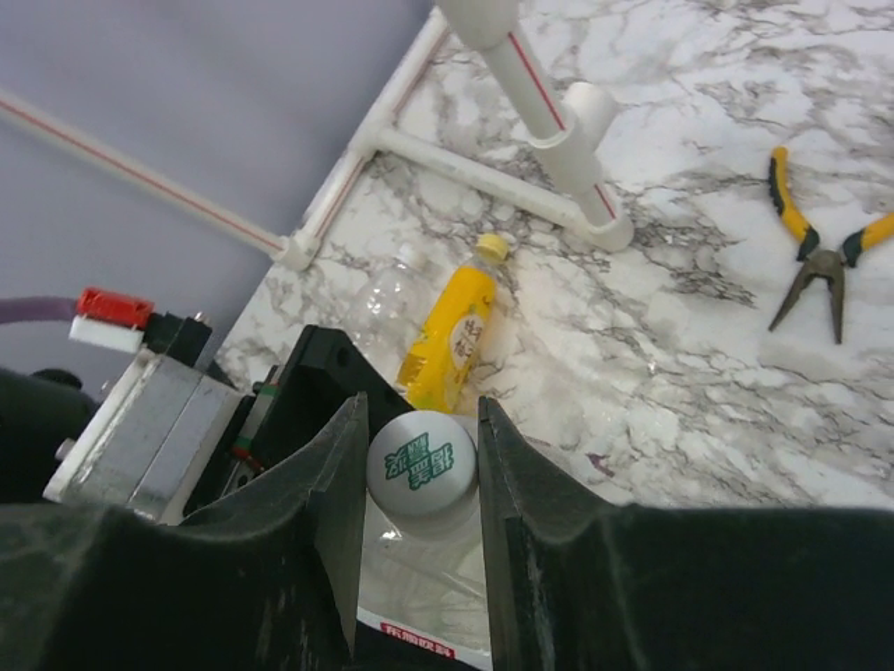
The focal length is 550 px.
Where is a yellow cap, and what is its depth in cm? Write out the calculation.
Position in the image: (489, 246)
Endpoints: (480, 235), (505, 260)
Span in the image = sqrt((505 - 480)^2 + (260 - 235)^2) = 35 px
Physical span: about 3.4 cm
Depth = focal length * physical span / span in the image = 550 * 3.4 / 35 = 53.4 cm
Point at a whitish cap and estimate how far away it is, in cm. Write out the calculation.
Position in the image: (422, 464)
Endpoints: (421, 411), (421, 517)
Span in the image = 517 - 411 = 106 px
Physical span: about 2.5 cm
Depth = focal length * physical span / span in the image = 550 * 2.5 / 106 = 13.0 cm
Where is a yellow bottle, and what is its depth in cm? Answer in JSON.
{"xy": [449, 333], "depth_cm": 48.3}
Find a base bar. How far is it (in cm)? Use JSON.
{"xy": [475, 168], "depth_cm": 57.6}
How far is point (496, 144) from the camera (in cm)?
60.4
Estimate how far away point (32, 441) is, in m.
0.193
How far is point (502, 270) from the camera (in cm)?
55.1
